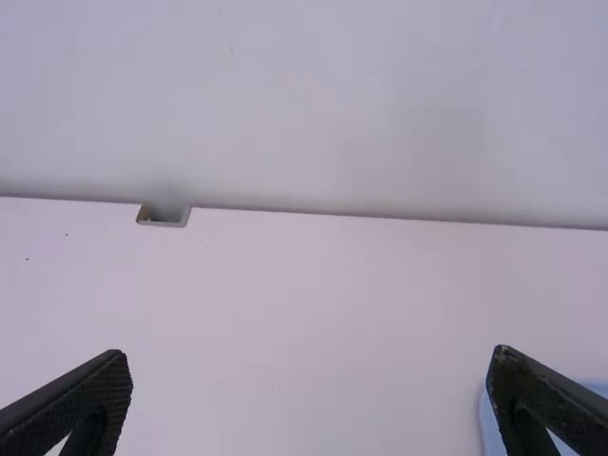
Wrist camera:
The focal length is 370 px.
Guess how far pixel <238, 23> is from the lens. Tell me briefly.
In this image, the depth of pixel <238, 23> is roughly 30.3 centimeters.

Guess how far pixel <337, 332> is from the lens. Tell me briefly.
In this image, the depth of pixel <337, 332> is roughly 37.5 centimeters.

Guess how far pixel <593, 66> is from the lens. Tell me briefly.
In this image, the depth of pixel <593, 66> is roughly 30.2 centimeters.

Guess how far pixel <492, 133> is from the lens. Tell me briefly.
In this image, the depth of pixel <492, 133> is roughly 36.6 centimeters.

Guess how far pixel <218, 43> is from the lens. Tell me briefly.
In this image, the depth of pixel <218, 43> is roughly 31.8 centimeters.

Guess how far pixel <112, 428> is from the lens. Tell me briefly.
In this image, the depth of pixel <112, 428> is roughly 8.7 centimeters.

